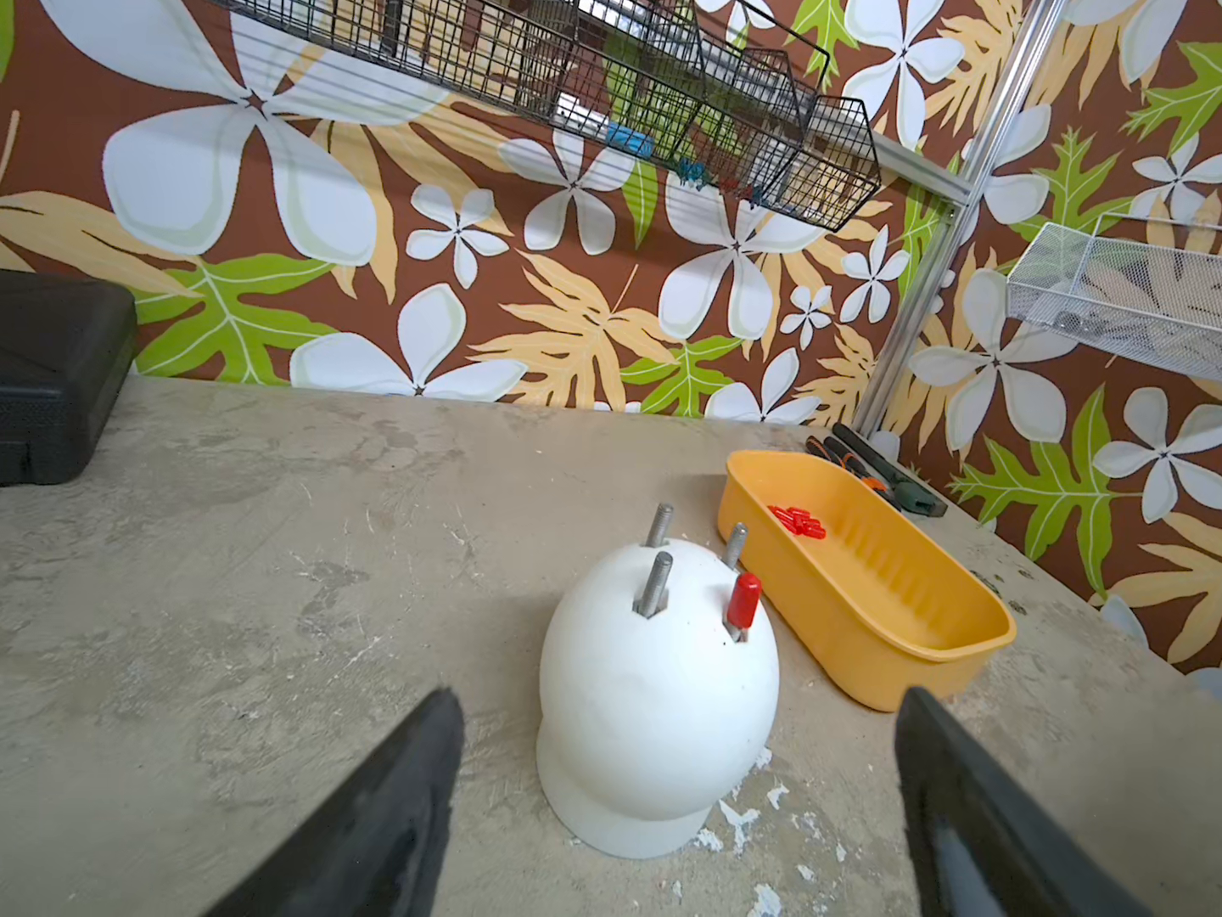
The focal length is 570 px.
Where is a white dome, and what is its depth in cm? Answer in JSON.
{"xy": [657, 710], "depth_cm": 23.2}
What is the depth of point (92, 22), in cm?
40.0
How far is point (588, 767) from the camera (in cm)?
24.2
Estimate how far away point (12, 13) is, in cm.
38.1
